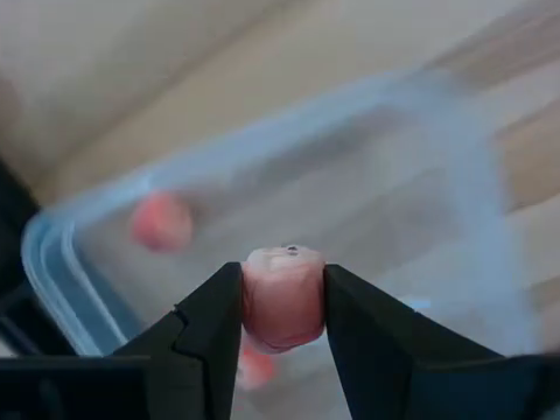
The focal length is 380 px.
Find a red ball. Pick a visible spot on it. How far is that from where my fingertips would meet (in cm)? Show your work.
Where the fingertips would meet: at (282, 280), depth ≈ 11.0 cm
Red ball: at (162, 215), depth ≈ 19.2 cm
Forward = object depth - fingertip depth = 19.2 - 11.0 = 8.2 cm
Right of the fingertips ≈ -5.3 cm
Down from the fingertips ≈ -1.9 cm
Straight-line distance = √(forward² + right² + down²) = √(8.2² + (-5.3)² + (-1.9)²) = 9.9 cm
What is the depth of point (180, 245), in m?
0.211
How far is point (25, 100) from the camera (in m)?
0.193
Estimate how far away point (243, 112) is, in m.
0.182
